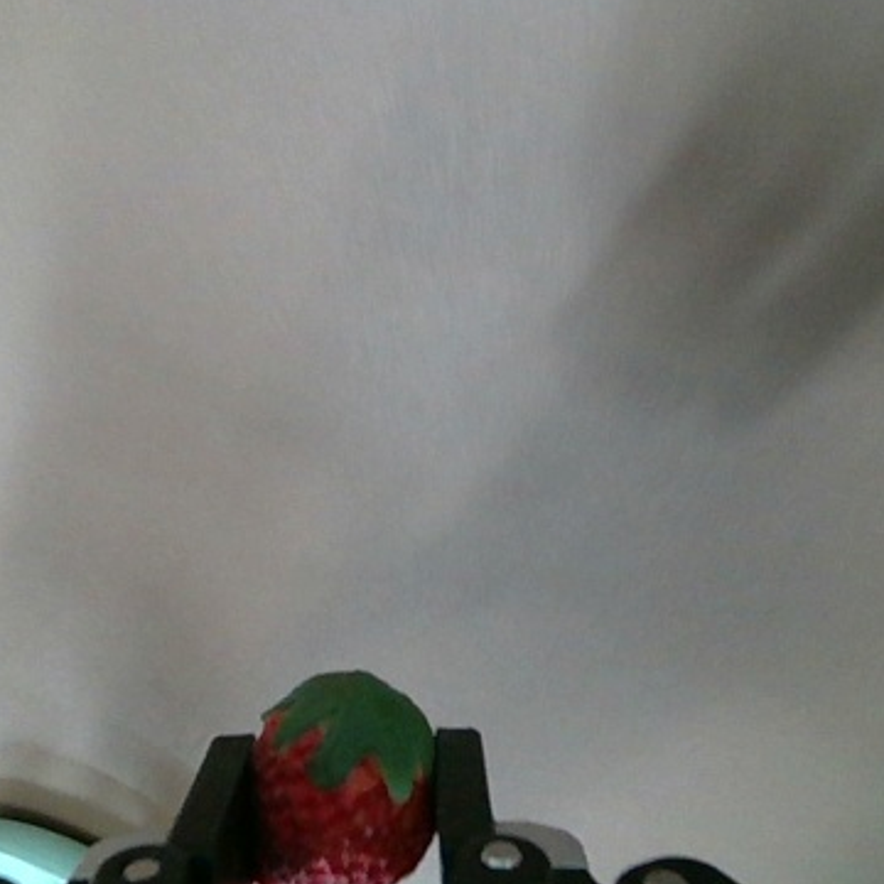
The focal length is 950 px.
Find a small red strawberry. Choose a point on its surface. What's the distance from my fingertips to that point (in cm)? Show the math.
Where the fingertips would meet: at (346, 782), depth ≈ 16.4 cm
Small red strawberry: at (345, 750), depth ≈ 14.0 cm
Ahead = object depth - fingertip depth = 14.0 - 16.4 = -2.4 cm
Right of the fingertips ≈ 0.1 cm
Down from the fingertips ≈ -1.3 cm
Straight-line distance = √(ahead² + right² + down²) = √((-2.4)² + 0.1² + (-1.3)²) = 2.7 cm
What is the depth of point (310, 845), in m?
0.138
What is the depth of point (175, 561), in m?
0.294
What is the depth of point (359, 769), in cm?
13.9
